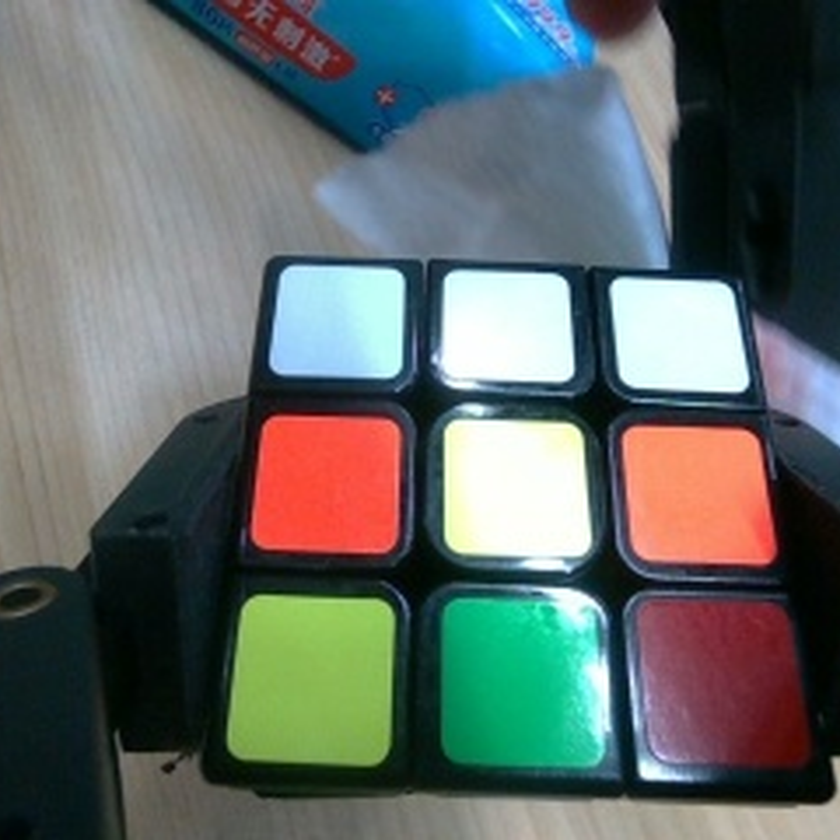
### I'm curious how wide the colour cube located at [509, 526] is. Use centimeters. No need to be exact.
~5 cm.

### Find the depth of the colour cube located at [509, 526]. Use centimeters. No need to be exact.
~7 cm.

